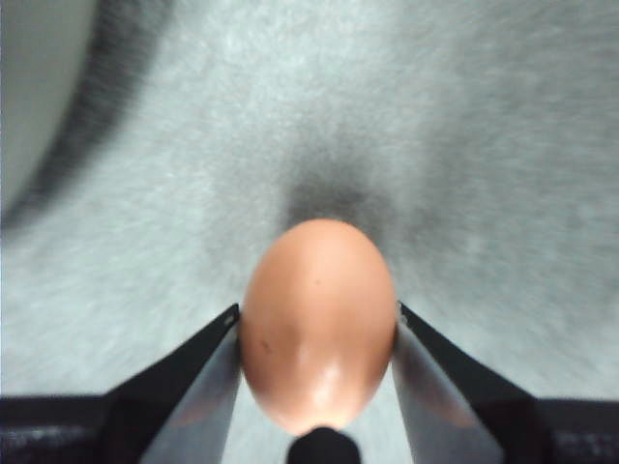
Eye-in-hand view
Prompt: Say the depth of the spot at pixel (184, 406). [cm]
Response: In this image, the depth of the spot at pixel (184, 406) is roughly 8.3 cm.

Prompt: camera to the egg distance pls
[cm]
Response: Along the camera's viewing axis, the egg is 10.0 cm out.

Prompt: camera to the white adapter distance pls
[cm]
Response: I can't find the white adapter in this picture.

